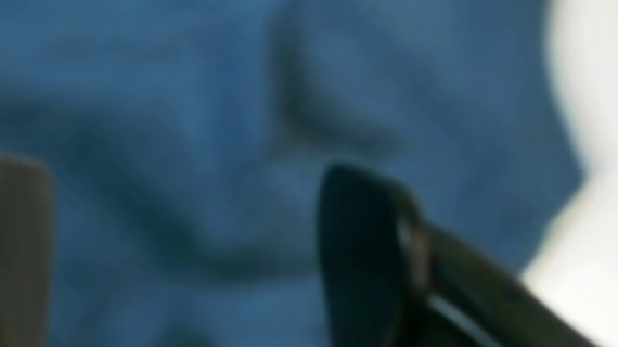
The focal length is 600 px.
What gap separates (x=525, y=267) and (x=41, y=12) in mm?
166

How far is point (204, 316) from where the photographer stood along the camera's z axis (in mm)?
171

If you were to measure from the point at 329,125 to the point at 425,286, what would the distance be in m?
0.110

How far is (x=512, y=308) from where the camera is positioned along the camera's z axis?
78mm

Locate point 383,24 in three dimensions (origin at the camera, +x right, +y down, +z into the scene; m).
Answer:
(0.021, -0.045, 0.198)

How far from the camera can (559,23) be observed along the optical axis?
8.24 inches

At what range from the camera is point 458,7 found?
0.668 feet

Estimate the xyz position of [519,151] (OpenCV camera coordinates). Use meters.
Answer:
(0.061, -0.006, 0.199)

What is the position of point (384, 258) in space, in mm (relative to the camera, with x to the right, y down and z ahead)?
(10, 12, 89)

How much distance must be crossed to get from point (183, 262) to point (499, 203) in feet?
0.317

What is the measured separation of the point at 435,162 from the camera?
193mm

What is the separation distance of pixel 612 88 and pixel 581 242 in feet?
0.159

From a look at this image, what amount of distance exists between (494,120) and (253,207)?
0.256ft

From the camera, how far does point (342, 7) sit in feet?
0.643

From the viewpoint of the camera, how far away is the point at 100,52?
0.179m

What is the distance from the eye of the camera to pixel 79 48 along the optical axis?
0.178m

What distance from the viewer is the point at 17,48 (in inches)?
6.85

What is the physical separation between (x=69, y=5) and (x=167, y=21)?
31mm
